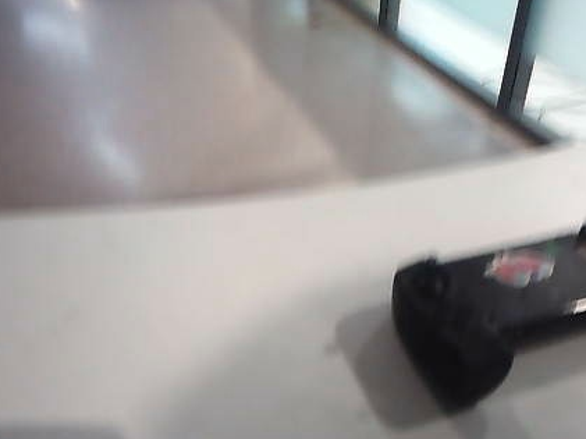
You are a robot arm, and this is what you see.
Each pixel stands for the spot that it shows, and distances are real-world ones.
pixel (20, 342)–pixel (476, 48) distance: 2.592 metres
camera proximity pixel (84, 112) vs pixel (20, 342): pixel (20, 342)
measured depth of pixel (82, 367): 0.411 metres
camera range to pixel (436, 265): 0.439 metres
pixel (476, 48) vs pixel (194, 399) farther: pixel (476, 48)
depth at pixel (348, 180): 2.118 metres
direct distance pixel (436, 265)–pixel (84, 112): 2.331 metres
